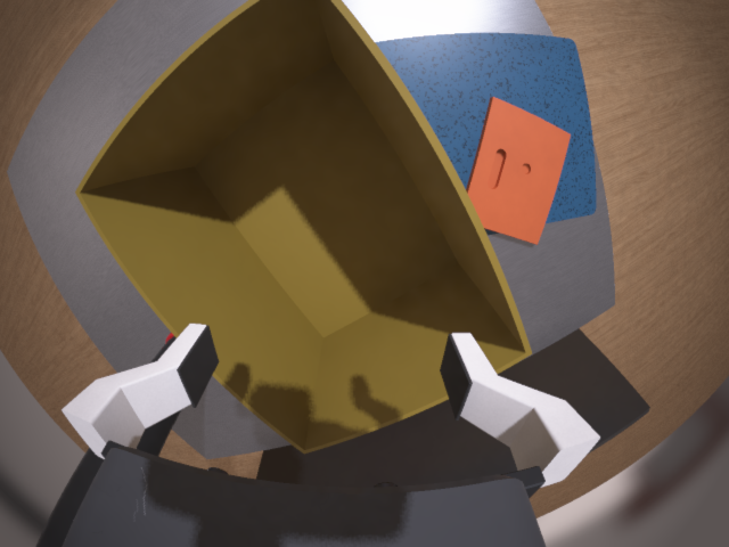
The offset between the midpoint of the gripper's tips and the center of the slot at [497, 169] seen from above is 19.4 centimetres.
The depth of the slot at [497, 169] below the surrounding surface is 0.8 centimetres.
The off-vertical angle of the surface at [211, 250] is 0 deg.
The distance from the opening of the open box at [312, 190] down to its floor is 19.6 centimetres.
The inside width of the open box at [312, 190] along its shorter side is 22.0 centimetres.
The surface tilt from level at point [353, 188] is 0 deg.
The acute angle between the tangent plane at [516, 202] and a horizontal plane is 0 deg.
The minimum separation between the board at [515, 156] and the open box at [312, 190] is 2.1 centimetres.
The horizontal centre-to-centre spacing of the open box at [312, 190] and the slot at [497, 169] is 22.2 centimetres.
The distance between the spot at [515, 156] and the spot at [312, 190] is 25.9 centimetres.
